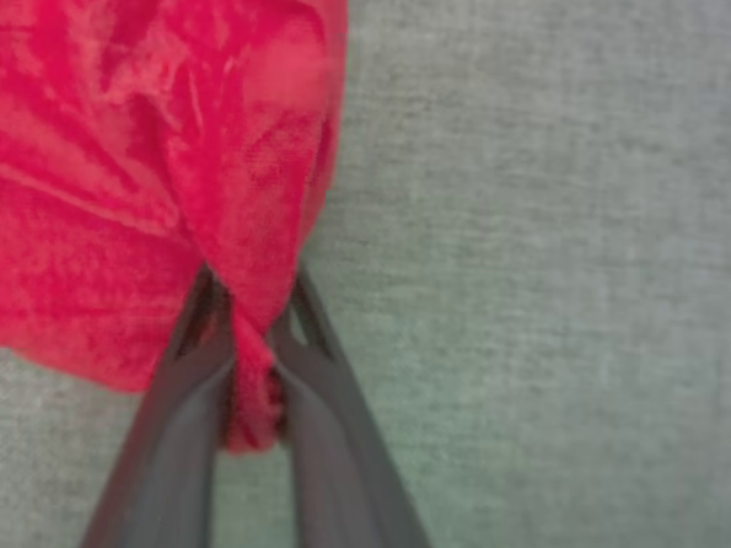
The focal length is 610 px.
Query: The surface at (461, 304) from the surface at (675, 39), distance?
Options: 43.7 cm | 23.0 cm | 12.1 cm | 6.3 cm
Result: 6.3 cm
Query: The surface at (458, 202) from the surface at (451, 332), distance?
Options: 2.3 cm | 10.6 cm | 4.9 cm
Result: 2.3 cm
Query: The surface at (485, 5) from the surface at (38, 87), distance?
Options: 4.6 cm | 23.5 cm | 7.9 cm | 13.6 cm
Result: 7.9 cm
